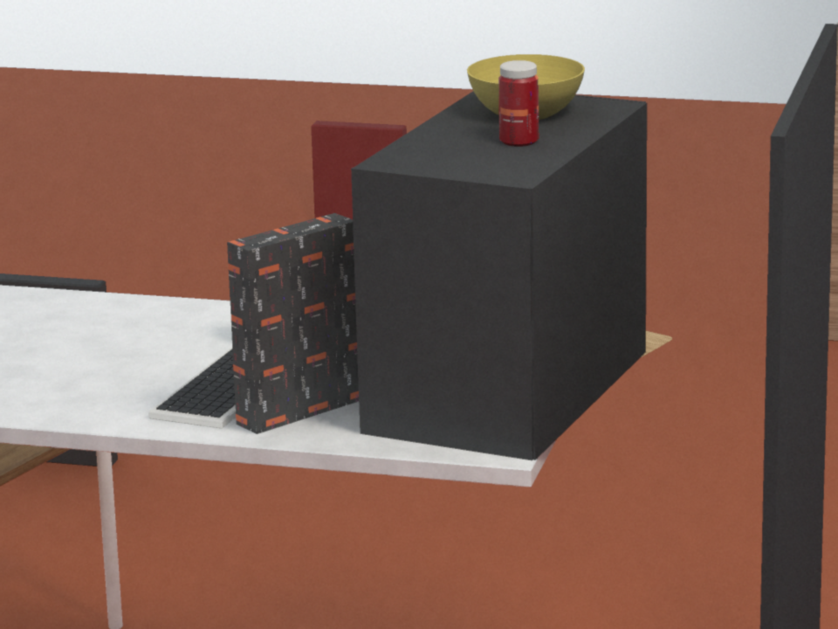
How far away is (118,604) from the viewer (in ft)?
17.969

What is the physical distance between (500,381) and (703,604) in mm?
1546

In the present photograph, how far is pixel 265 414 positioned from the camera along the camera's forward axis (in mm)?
4282

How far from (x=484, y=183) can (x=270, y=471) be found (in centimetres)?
228.5

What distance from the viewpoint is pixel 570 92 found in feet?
14.150

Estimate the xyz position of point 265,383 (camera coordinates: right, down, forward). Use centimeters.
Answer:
(-23.8, 10.6, 426.6)

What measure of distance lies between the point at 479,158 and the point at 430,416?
40.2cm

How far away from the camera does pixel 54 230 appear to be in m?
7.885

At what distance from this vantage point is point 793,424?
4.191 meters

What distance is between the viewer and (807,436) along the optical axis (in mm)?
4384

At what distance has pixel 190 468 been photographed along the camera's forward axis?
624.2cm

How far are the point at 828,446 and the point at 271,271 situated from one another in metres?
2.390

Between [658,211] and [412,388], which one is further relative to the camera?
[658,211]

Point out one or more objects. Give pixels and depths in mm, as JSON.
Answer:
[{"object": "jar", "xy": [518, 103], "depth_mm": 4182}]

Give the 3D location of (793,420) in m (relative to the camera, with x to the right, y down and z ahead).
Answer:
(0.569, 0.161, 4.176)

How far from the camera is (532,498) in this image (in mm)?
6042

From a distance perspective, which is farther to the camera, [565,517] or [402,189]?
[565,517]

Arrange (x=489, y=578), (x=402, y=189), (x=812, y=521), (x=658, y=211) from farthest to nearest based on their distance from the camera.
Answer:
(x=658, y=211) → (x=489, y=578) → (x=812, y=521) → (x=402, y=189)
